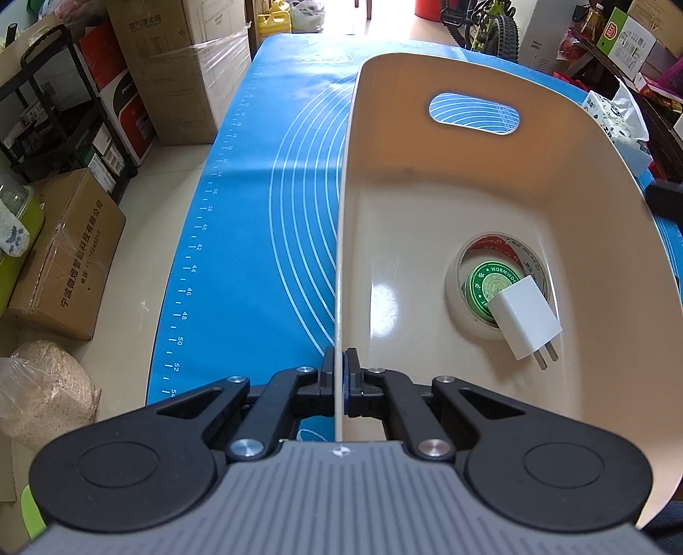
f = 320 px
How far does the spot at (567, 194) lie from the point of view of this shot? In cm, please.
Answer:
21.7 cm
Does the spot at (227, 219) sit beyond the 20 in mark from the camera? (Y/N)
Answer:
N
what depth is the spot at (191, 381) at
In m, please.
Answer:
0.197 m
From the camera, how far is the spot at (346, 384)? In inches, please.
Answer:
3.7 in
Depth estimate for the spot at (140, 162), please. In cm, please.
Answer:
87.1 cm
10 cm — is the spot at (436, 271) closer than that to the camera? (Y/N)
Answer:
N
